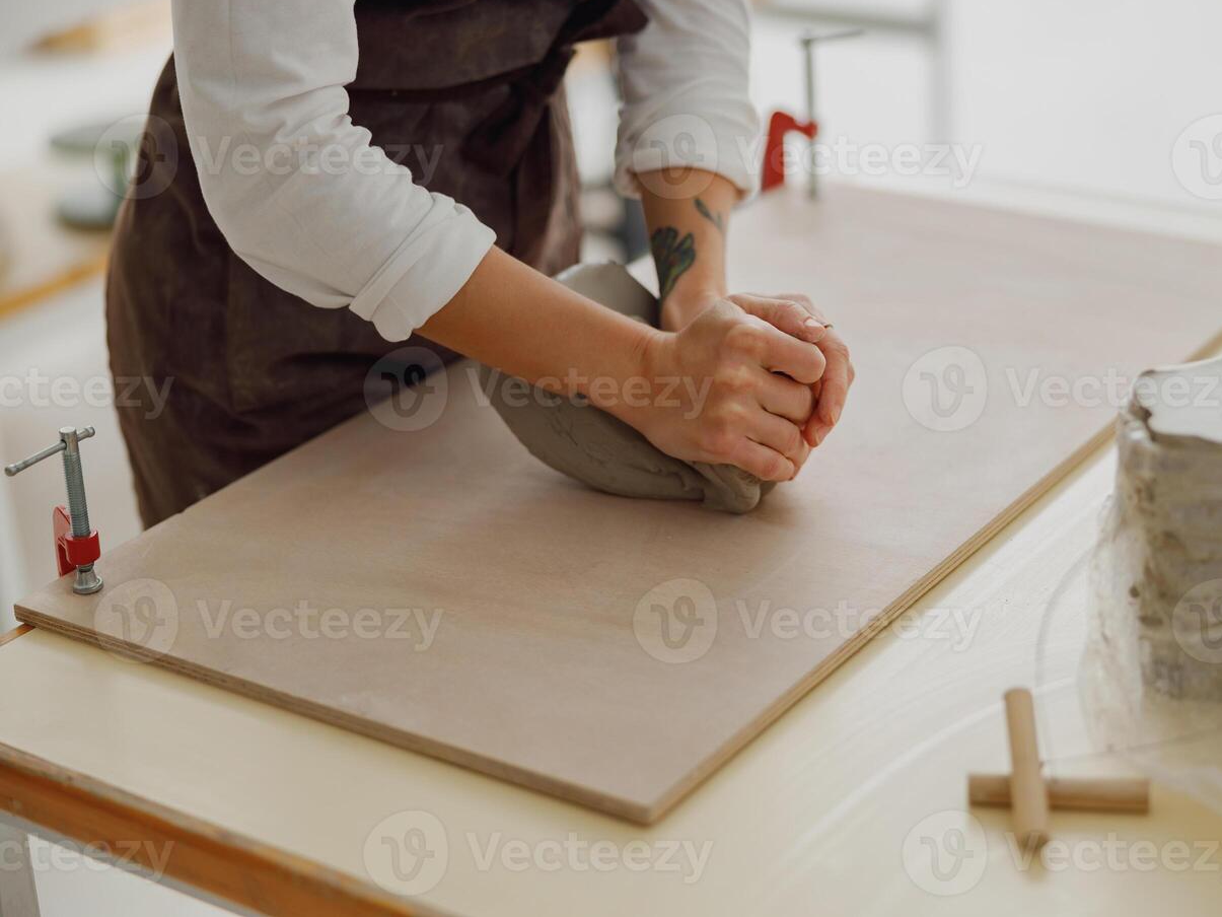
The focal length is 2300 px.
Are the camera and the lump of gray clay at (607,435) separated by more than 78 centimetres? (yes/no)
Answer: yes
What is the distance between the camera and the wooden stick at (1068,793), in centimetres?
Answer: about 119.3 centimetres
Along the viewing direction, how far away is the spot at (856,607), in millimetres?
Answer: about 1333 millimetres
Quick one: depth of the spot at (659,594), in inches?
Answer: about 53.1 inches
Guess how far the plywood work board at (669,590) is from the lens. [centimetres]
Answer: about 135.2 centimetres
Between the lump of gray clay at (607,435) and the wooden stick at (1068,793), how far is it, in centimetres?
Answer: about 40.4 centimetres
